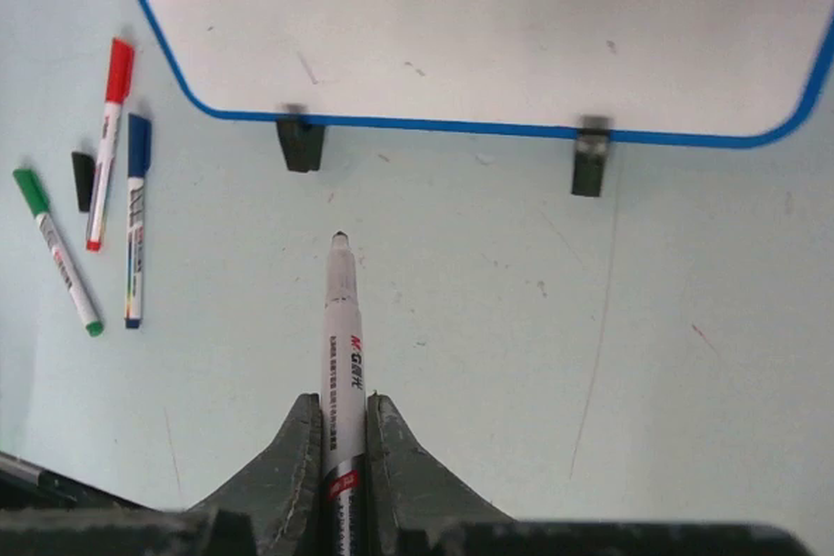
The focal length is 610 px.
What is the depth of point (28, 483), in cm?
46.8
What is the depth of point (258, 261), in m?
0.368
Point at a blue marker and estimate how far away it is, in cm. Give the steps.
Location: (137, 123)
Opposite edges: (135, 328), (140, 116)
Size in pixels = sqrt((140 - 135)**2 + (328 - 116)**2) = 212 px
Real size ~ 13.9 cm
Distance = focal length * real size / size in pixels = 610 * 13.9 / 212 = 40.0 cm
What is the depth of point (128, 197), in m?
0.409
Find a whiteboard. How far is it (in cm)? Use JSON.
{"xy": [699, 71], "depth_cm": 22.5}
